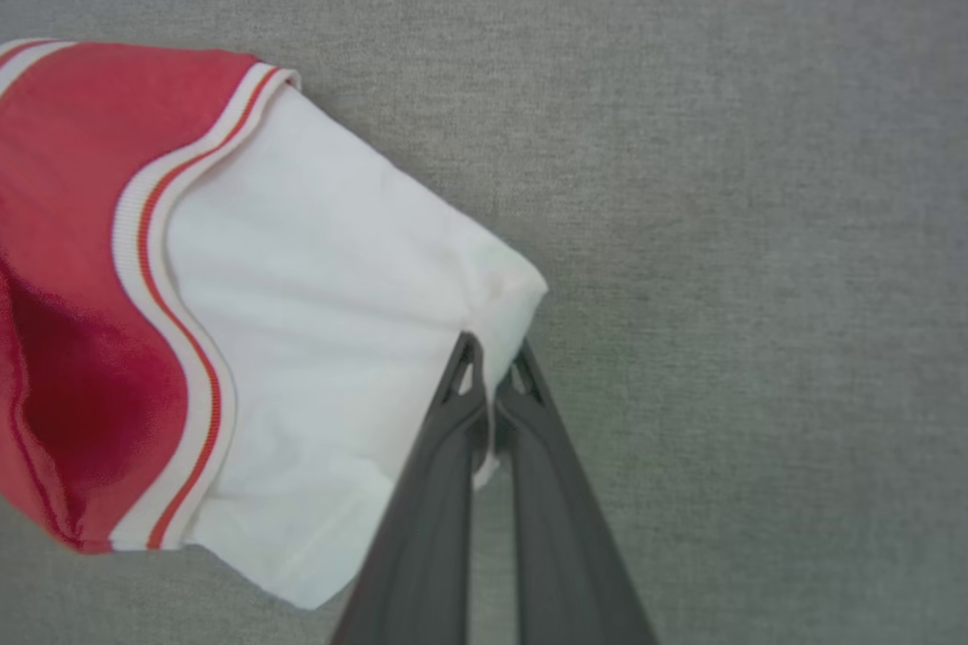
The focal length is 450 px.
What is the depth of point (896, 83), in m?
0.134
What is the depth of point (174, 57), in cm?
14.2
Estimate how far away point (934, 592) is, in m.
0.123
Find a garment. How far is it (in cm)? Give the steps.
Position in the image: (191, 291)
Edges: (202, 545), (222, 51)
Size in pixels = sqrt((222 - 202)^2 + (545 - 51)^2) = 494 px
Physical size: about 15.6 cm
Depth = focal length * physical size / size in pixels = 450 * 15.6 / 494 = 14.2 cm
